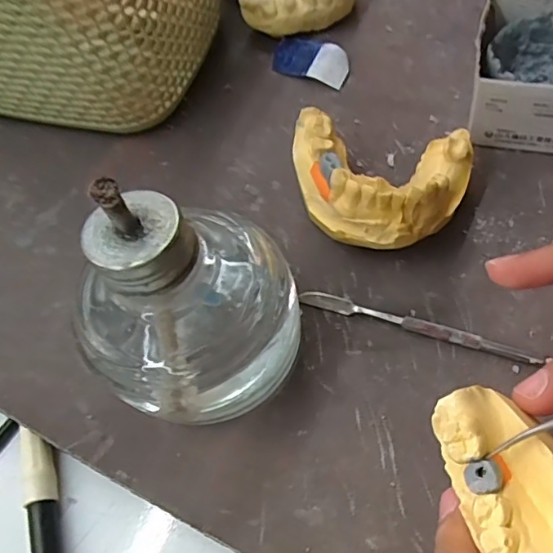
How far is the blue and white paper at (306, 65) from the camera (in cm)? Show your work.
Opposite edges: (275, 49), (349, 71)
True span ≈ 3.8 cm
Apparent span = √((349 - 275)² + (71 - 49)²) = 77 px
Focal length ≈ 540 px
Depth = focal length × true span / apparent span = 540 × 3.8 / 77 = 26.6 cm
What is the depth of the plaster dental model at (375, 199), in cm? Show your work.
Opposite edges: (292, 162), (473, 162)
True span ≈ 7.3 cm
Apparent span = 473 - 292 = 181 px
Depth = focal length × true span / apparent span = 540 × 7.3 / 181 = 21.8 cm
